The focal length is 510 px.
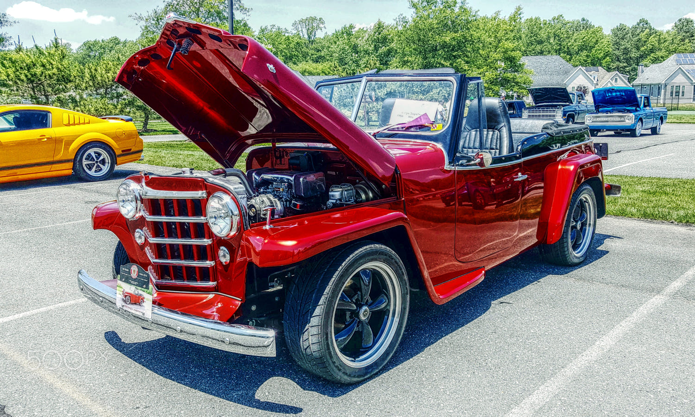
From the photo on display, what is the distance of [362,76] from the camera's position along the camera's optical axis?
414 cm

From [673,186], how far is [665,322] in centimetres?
624

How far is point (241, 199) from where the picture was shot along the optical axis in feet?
8.99

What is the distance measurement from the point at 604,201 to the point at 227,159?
3.89 m

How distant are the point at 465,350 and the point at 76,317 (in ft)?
9.50

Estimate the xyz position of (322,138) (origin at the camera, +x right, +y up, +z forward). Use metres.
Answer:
(-0.17, 0.48, 3.47)

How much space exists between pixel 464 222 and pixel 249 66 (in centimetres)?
192

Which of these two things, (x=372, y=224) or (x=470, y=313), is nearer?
(x=372, y=224)

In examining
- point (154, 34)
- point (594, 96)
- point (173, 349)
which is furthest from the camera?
point (154, 34)

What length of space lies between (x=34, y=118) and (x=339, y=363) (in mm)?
9585

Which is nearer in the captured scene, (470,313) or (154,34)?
(470,313)

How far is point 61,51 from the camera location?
2348 cm

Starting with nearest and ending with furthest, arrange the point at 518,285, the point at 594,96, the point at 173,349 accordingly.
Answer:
1. the point at 173,349
2. the point at 518,285
3. the point at 594,96

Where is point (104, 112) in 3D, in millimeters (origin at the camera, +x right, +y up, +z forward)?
(-11601, 4576, 24219)

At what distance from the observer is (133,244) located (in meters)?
3.24

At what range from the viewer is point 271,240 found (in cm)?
250

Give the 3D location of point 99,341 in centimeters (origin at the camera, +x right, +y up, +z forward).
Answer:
(-170, -91, 346)

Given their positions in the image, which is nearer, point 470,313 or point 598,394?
point 598,394

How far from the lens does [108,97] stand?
83.3 ft

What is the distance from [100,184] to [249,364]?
8.32 m

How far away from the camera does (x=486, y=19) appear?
47344mm

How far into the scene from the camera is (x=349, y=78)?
4.25 meters

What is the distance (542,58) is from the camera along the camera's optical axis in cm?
7131
